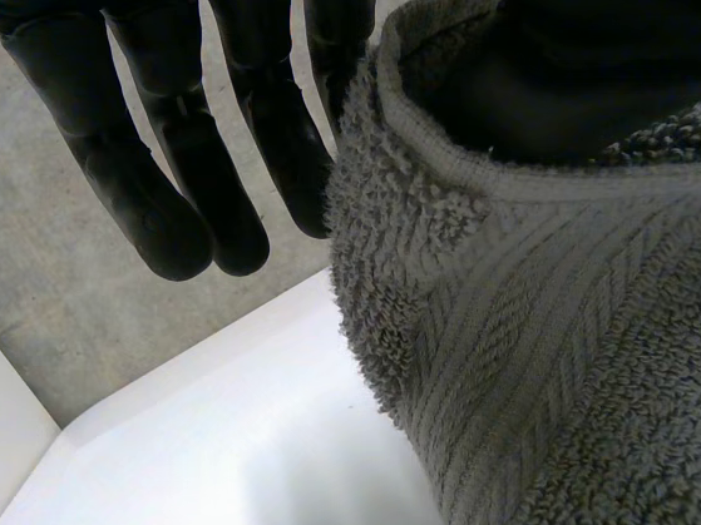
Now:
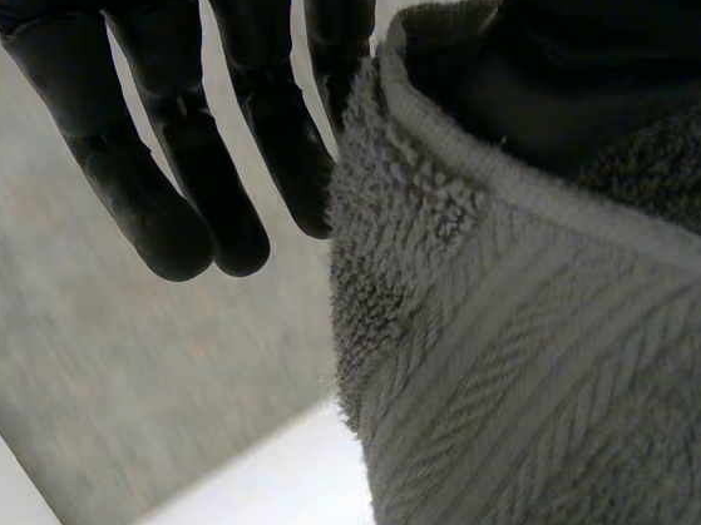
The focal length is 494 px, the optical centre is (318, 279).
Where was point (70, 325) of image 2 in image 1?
[33, 190]
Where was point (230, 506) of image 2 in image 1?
[200, 373]
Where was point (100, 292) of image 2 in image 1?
[64, 156]
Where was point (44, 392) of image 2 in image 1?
[7, 260]
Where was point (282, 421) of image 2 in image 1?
[256, 300]
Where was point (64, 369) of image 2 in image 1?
[28, 236]
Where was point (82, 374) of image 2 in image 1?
[47, 243]
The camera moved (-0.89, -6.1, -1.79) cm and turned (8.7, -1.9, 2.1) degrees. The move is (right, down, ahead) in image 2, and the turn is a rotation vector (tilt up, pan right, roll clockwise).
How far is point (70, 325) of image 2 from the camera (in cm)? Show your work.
Same point in image 1: (33, 190)
Lens distortion: small
With the camera's turn undone = (33, 190) rotated by (-8.7, 1.9, -2.1) degrees = (57, 277)
Parallax in y = 277 - 325 = -48 px
Pixels from centre = 277 - 279 = -2 px
Depth = (focal length * move down - pixels from centre * move ahead) / parallax = (494 * (-6.1) - (-2) * (-1.79)) / (-48) = (-3013.4 - 3.58) / (-48) = -3016.98 / (-48) = 62.9 cm
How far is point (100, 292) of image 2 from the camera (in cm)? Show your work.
Same point in image 1: (64, 156)
Lens distortion: small
With the camera's turn undone = (64, 156) rotated by (-8.7, 1.9, -2.1) degrees = (87, 243)
Parallax in y = 243 - 292 = -49 px
Pixels from centre = 243 - 279 = -36 px
Depth = (focal length * move down - pixels from centre * move ahead) / parallax = (494 * (-6.1) - (-36) * (-1.79)) / (-49) = (-3013.4 - 64.44) / (-49) = -3077.84 / (-49) = 62.8 cm
